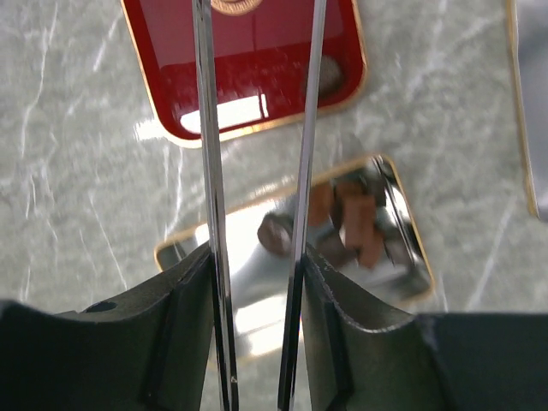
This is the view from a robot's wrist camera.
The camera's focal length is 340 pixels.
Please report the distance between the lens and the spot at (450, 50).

26.1 cm

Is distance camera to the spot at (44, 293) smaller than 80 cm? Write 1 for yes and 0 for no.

1

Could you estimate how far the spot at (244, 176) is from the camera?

28.9 cm

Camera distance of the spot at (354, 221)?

23.9 cm

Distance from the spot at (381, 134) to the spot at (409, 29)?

8.3 cm

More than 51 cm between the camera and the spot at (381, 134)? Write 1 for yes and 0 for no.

0

